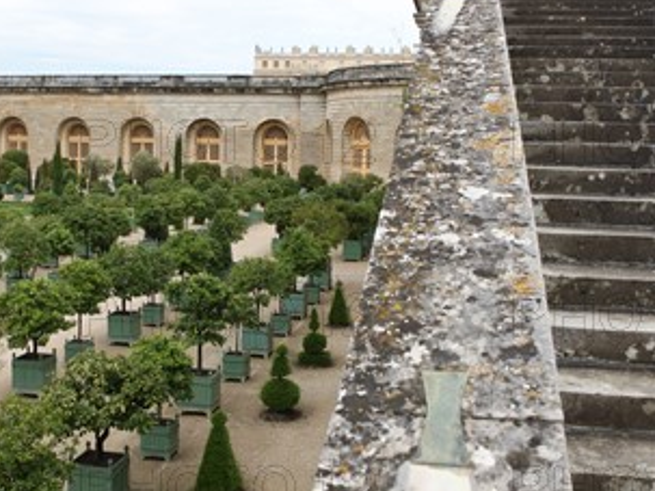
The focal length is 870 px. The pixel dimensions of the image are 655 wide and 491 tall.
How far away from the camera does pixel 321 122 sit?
153ft

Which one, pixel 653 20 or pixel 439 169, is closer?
pixel 439 169

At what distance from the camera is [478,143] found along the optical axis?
3836mm

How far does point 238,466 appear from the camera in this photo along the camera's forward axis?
1213cm

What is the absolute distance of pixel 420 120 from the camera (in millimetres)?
4160

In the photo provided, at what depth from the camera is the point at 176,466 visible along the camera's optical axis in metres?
12.6

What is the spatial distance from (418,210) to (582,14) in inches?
213

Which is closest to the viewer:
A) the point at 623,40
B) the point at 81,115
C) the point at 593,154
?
the point at 593,154

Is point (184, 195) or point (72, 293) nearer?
point (72, 293)

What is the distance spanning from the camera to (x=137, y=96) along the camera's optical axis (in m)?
48.9

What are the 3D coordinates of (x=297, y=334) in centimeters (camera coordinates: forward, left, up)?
(1967, 69, -197)

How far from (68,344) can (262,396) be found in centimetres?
438

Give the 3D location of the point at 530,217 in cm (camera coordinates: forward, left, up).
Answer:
(326, -75, 11)

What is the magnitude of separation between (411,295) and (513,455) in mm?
723

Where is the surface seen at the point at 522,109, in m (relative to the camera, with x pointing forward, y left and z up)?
(5.90, -1.31, 0.92)

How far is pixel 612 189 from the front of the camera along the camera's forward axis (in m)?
5.06

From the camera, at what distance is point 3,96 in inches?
1969

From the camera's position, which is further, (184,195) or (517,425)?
(184,195)

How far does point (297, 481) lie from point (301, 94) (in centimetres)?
3706

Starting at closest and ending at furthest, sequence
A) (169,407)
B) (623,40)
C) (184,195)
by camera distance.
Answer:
(623,40)
(169,407)
(184,195)

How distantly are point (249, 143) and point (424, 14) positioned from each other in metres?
42.9

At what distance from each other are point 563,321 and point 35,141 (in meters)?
50.2

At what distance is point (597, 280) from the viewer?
401cm
